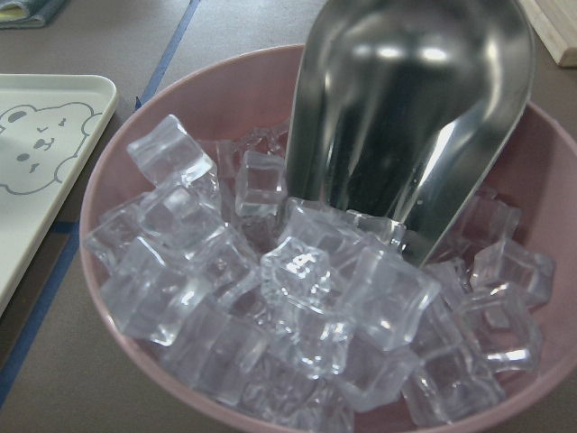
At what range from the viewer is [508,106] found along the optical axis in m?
0.18

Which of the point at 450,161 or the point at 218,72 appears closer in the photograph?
the point at 450,161

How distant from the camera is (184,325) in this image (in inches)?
6.45

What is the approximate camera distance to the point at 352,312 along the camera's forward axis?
0.17 metres

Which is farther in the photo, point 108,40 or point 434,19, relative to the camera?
point 108,40

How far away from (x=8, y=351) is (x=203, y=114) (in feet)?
0.56

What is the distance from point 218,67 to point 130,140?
0.07m

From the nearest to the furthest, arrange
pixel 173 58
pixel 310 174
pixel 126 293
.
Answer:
pixel 126 293
pixel 310 174
pixel 173 58

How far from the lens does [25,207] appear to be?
294mm

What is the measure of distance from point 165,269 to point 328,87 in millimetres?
110

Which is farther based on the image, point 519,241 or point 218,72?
point 218,72

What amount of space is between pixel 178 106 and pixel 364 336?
0.15 meters

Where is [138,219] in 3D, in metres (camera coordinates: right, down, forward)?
(-0.066, 0.000, 0.184)

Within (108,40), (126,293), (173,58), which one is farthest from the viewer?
(108,40)

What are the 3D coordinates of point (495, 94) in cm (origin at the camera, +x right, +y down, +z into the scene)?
(8.8, -5.3, 17.8)

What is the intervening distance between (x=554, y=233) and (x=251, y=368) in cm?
13.8

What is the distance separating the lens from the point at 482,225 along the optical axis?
0.665 ft

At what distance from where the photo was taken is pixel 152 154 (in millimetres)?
192

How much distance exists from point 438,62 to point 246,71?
106mm

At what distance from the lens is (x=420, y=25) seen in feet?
0.58

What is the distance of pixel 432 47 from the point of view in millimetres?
180

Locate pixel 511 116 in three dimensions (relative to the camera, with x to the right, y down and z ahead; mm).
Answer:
(93, -43, 175)

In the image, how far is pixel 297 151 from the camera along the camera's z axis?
0.23 metres
